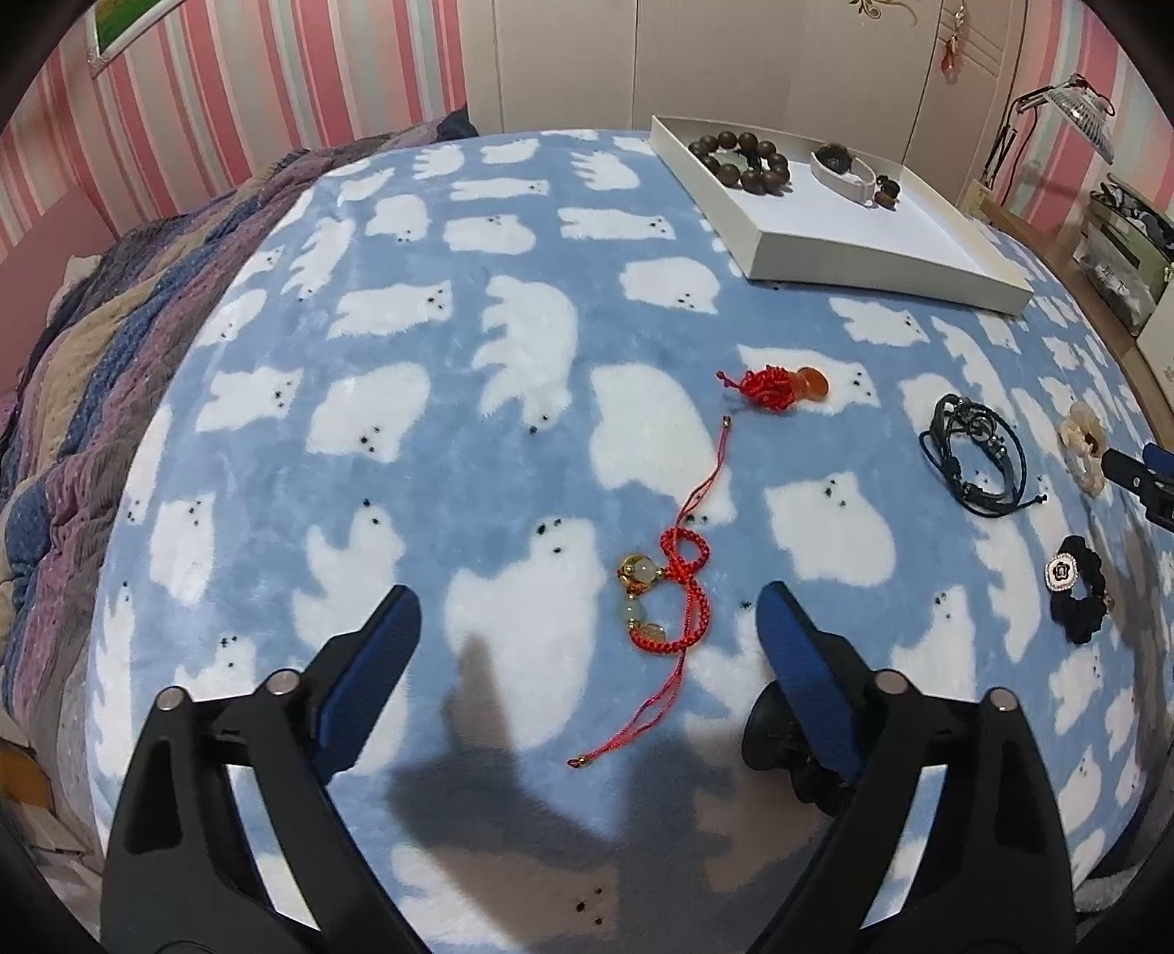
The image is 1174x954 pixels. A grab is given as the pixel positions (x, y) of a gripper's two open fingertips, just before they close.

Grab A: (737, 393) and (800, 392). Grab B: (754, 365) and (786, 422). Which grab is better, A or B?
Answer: B

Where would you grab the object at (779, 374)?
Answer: [[755, 357], [796, 434]]

